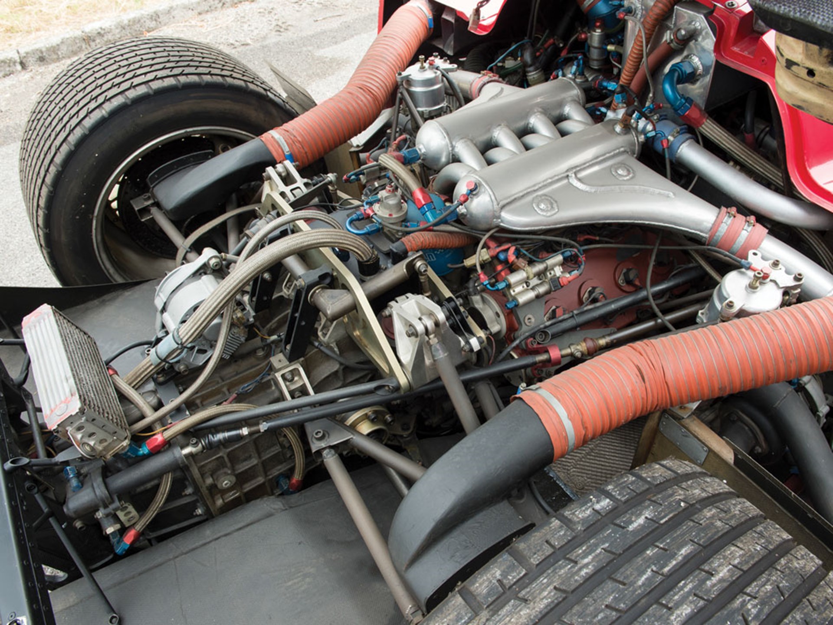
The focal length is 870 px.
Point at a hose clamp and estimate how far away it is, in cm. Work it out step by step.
Position in the image: (560, 414)
Edges: (536, 384), (575, 448)
Span in the image = √((575 - 536)² + (448 - 384)²) = 75 px
Real span ≈ 11.7 cm
Distance = focal length × real span / span in the image = 870 × 11.7 / 75 = 135.7 cm
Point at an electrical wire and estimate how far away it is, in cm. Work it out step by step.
Position in the image: (648, 286)
Edges: (656, 235), (669, 331)
Span in the image = √((669 - 656)² + (331 - 235)²) = 97 px
Real span ≈ 18.5 cm
Distance = focal length × real span / span in the image = 870 × 18.5 / 97 = 165.9 cm
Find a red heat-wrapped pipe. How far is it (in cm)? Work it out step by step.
Position in the image: (436, 241)
Edges: (401, 241), (477, 239)
Span in the image = √((477 - 401)² + (241 - 239)²) = 76 px
Real span ≈ 14.4 cm
Distance = focal length × real span / span in the image = 870 × 14.4 / 76 = 164.8 cm
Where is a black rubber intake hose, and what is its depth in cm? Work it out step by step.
Position in the image: (465, 488)
Edges: (396, 568), (535, 413)
Span in the image = √((535 - 396)² + (568 - 413)²) = 208 px
Real span ≈ 32.0 cm
Distance = focal length × real span / span in the image = 870 × 32.0 / 208 = 133.8 cm
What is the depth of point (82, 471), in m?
1.541
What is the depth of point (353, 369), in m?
1.753
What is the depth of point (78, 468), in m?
1.538
